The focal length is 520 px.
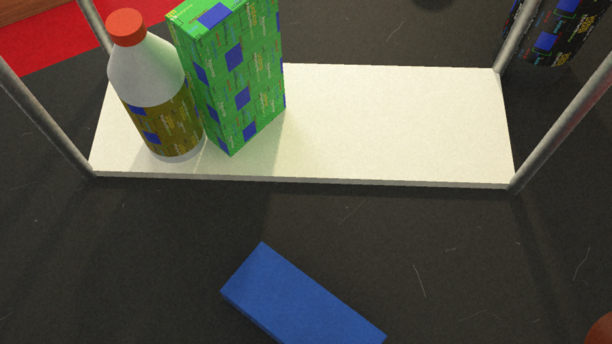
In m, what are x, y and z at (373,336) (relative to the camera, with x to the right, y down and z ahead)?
(0.060, 0.148, 0.465)

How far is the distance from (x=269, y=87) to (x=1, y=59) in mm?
240

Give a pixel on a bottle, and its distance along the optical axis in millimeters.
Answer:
(153,89), 454 millimeters

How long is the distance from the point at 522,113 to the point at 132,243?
46.3 centimetres

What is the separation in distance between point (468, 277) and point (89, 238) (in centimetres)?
39.3

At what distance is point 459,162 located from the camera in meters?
0.566

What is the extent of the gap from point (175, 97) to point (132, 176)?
0.464 ft

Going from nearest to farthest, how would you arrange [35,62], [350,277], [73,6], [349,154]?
[350,277], [349,154], [35,62], [73,6]

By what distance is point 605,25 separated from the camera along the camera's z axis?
0.668 meters

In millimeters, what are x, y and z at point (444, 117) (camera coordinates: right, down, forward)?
(158, -63, 593)

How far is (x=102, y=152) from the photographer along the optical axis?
0.576 metres

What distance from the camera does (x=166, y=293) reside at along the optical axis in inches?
20.42

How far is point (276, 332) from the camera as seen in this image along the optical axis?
467 mm

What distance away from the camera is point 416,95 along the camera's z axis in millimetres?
606

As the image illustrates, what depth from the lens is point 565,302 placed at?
511 mm

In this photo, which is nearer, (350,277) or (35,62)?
(350,277)

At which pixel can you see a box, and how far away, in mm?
(231,65), 459 mm

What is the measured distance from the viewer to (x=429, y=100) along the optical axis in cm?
60.3

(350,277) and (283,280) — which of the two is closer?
(283,280)
